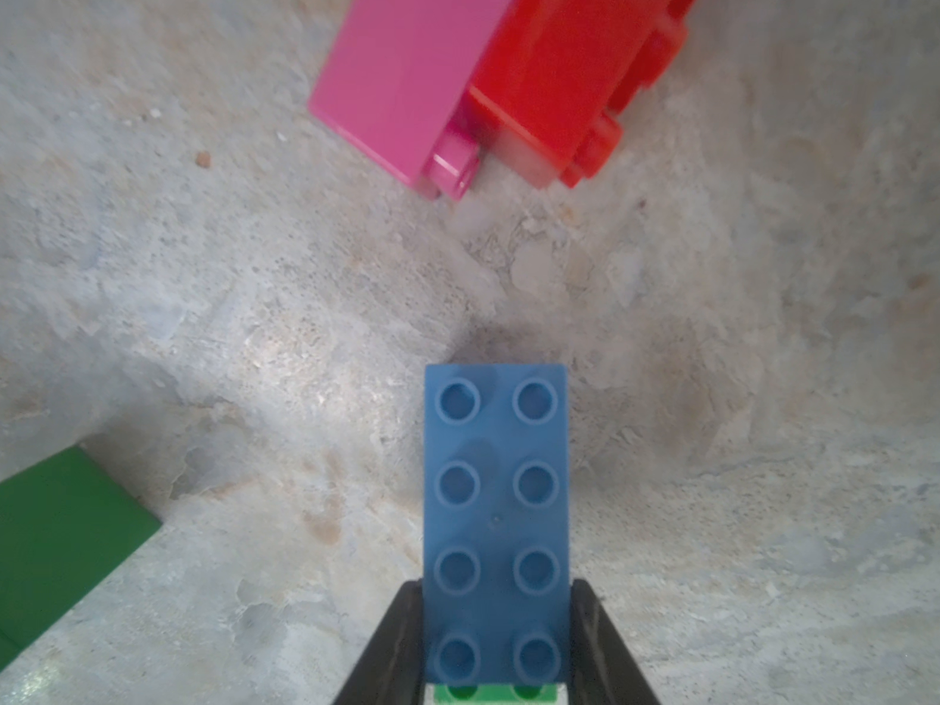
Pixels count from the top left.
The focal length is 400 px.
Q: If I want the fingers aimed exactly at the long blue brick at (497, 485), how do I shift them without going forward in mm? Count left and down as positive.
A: 0, -24
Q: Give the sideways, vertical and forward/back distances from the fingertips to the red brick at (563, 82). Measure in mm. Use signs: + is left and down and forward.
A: -10, -97, 13
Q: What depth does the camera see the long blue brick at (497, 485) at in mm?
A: 92
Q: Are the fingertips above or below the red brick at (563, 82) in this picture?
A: below
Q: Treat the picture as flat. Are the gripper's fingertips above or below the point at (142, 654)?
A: above
